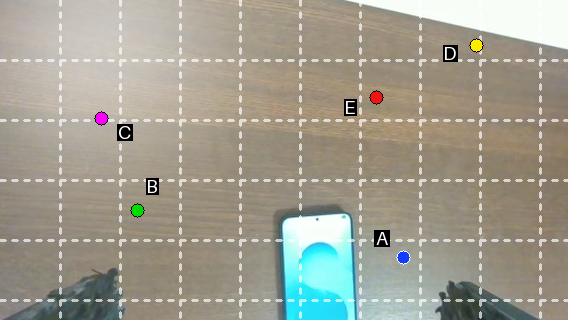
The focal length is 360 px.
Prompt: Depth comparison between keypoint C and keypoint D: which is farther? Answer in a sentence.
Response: Between keypoint D and keypoint C, the one that lies farther from the camera is keypoint D.

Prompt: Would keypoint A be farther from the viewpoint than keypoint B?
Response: yes

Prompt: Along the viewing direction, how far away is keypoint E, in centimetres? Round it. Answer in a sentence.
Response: The camera sees keypoint E at a depth of 39 centimeters.

